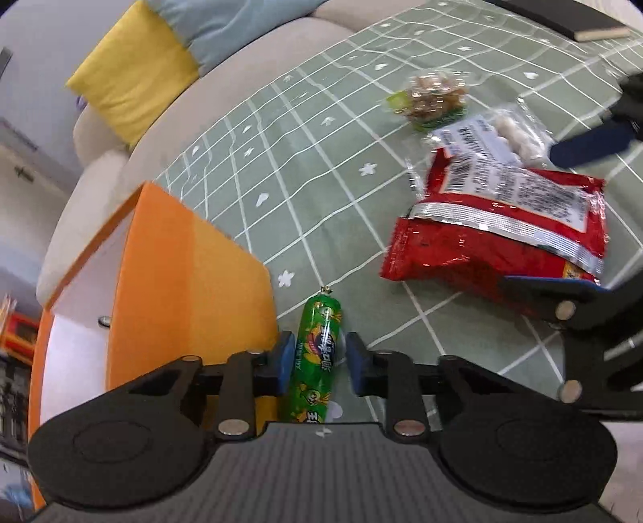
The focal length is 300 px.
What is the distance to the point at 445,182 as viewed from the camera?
148 mm

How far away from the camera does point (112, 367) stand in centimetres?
8.2

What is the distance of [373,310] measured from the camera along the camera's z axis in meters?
0.173

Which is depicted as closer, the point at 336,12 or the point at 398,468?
the point at 398,468

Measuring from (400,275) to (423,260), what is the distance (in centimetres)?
1.7

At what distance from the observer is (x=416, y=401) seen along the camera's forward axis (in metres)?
0.070

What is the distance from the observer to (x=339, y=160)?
0.246 meters

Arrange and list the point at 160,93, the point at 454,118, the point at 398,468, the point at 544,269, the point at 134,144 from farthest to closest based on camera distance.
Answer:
the point at 134,144
the point at 160,93
the point at 454,118
the point at 544,269
the point at 398,468

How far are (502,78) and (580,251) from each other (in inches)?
7.54

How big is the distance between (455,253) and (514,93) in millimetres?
178

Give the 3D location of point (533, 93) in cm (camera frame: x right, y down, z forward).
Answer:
(17.6, -14.7, 17.3)

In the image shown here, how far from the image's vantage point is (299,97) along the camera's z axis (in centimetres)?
34.2

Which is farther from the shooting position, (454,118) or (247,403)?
(454,118)

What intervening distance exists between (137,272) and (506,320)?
0.581 feet

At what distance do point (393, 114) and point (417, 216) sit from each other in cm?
14.3

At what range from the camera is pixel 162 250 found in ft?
0.432

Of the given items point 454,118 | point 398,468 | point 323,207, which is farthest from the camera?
point 323,207

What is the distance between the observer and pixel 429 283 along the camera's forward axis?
0.533 feet

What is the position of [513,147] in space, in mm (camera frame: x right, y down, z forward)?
(124, -79, 155)

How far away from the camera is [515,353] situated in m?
0.123

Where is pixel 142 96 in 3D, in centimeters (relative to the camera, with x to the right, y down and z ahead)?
(-56.4, -53.7, 69.5)

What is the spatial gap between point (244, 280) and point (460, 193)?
138mm

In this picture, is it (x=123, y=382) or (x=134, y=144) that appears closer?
(x=123, y=382)
